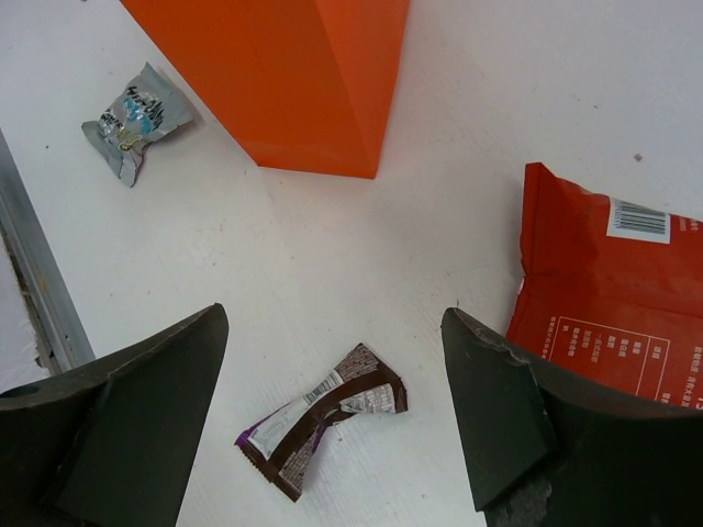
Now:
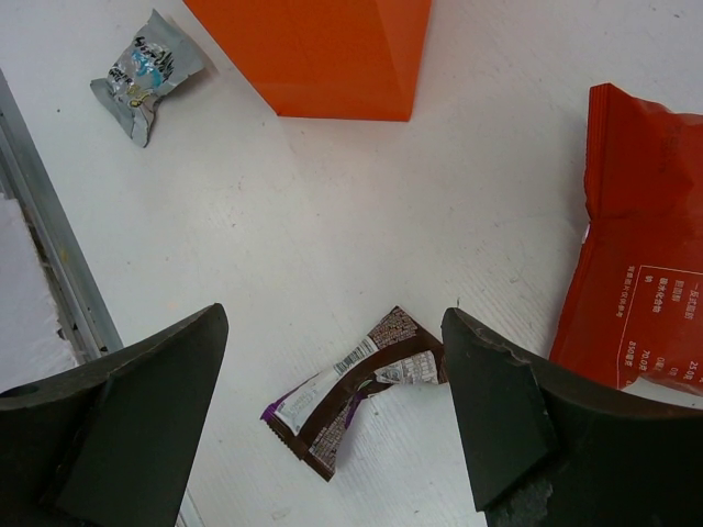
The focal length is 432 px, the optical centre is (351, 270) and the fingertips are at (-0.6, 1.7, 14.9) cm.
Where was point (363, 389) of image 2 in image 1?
[329, 418]
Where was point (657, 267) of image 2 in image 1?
[572, 319]
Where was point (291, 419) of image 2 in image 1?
[263, 445]
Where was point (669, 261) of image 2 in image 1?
[581, 315]
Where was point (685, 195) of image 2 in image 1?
[593, 262]
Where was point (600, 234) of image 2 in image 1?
[531, 287]
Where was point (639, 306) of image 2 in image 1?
[558, 350]
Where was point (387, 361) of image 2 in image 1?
[351, 393]
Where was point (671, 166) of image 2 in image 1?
[583, 237]
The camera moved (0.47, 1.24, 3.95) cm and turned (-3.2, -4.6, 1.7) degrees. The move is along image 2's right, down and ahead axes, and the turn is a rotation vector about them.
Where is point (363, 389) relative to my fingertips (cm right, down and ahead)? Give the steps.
Match in image 1: (329, 418)
Lens distortion: small
Without the rotation = (329, 418) rotated by (3.2, 4.6, -1.7) degrees = (368, 392)
Parallax in x = 368 − 363 = 5 px, too small to triangulate
Depth ≈ 28.4 cm
Right of the camera = (x − centre x) × depth ÷ focal length = (363 − 351) × 28.4 ÷ 432 = 0.8 cm
Down from the camera = (y − centre y) × depth ÷ focal length = (389 − 270) × 28.4 ÷ 432 = 7.8 cm
From the fingertips = (right, down, depth) − fingertips = (0.8, 7.8, 28.4) − (-0.6, 1.7, 14.9) = (1.4, 6.1, 13.5) cm
Between the fingers? no
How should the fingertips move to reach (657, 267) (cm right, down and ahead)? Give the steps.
Match in image 1: (572, 319)
Lens distortion: small
Without the rotation = (572, 319) rotated by (3.2, 4.6, -1.7) degrees = (618, 289)
Parallax in x = 618 − 657 = -39 px
Pixels from centre = 618 − 351 = 267 px
Depth = (focal length × move right − pixels from centre × move ahead) ÷ parallax = (432 × 0.47 − 267 × 3.95) ÷ (-39) = (203.04 − 1054.65) ÷ (-39) = -851.61 ÷ (-39) = 21.8 cm
Right of the camera ≈ 15.7 cm
Down from the camera ≈ -0.1 cm
From the fingertips = (right, down, depth) − fingertips = (15.7, -0.1, 21.8) − (-0.6, 1.7, 14.9) = (16.3, -1.8, 6.9) cm
Between the fingers? no
